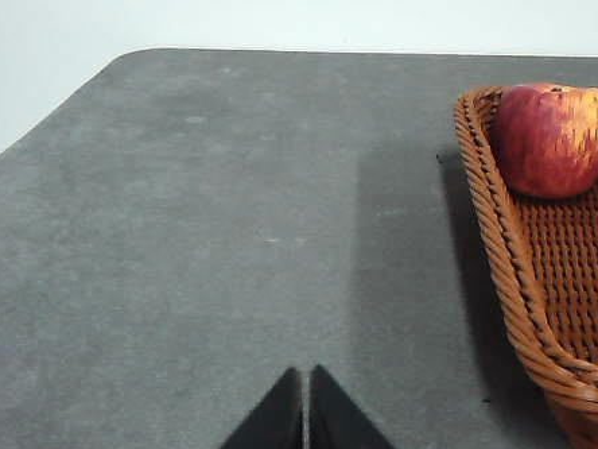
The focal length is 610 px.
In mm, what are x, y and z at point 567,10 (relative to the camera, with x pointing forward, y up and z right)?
(671, 233, 292)

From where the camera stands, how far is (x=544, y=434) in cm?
25.1

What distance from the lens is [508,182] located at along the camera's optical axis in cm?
38.5

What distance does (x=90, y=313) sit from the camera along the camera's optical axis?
0.317m

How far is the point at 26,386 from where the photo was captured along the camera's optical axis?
0.903ft

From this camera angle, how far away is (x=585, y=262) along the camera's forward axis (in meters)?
0.333

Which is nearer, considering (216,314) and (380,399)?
(380,399)

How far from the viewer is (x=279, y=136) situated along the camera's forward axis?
506 millimetres

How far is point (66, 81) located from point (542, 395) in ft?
2.193

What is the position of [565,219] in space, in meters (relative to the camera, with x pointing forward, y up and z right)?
(0.371, 0.003, 0.162)

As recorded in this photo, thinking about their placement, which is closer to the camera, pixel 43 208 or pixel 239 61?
pixel 43 208

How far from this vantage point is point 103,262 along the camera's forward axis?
35.5 cm

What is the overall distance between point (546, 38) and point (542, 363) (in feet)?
1.900

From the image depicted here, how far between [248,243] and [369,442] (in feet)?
0.938

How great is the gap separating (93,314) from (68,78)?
0.517 meters

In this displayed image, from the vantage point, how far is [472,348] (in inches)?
11.54

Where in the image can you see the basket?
(540, 278)

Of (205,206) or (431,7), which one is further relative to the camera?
(431,7)
